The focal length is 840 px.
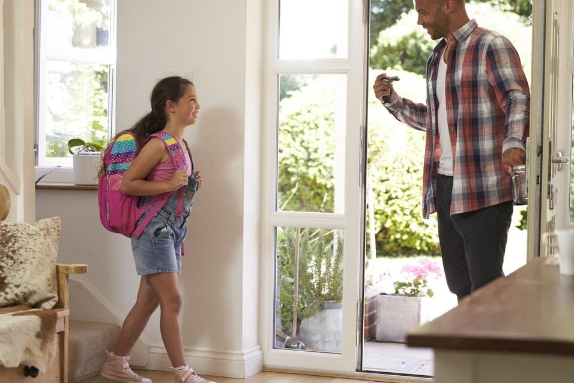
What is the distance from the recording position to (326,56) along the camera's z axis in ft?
12.9

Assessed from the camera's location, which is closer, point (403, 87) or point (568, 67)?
point (568, 67)

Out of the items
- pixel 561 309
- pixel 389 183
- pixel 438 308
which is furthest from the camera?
pixel 389 183

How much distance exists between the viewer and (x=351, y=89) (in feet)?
12.7

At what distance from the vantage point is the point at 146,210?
3521mm

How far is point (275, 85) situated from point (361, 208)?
2.33ft

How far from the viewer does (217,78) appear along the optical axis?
12.7 ft

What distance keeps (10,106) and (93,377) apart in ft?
4.23

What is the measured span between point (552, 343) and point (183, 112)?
2.63 metres

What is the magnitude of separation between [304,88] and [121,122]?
900 mm

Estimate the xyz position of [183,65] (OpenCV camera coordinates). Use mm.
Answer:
(-488, -594, 3935)

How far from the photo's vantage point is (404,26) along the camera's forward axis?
8.08m

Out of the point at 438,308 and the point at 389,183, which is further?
the point at 389,183

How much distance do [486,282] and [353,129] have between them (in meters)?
1.04

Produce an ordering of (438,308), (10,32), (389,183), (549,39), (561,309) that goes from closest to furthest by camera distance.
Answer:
1. (561,309)
2. (549,39)
3. (10,32)
4. (438,308)
5. (389,183)

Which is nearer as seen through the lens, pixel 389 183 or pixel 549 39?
pixel 549 39

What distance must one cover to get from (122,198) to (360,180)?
110 cm

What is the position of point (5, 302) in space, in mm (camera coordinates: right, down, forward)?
(-1011, 396, 2969)

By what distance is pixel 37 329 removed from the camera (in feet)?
9.12

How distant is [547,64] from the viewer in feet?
9.98

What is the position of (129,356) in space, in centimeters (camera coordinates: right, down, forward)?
(-77, 81, 409)

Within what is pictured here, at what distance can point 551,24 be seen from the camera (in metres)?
3.01

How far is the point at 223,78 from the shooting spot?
152 inches
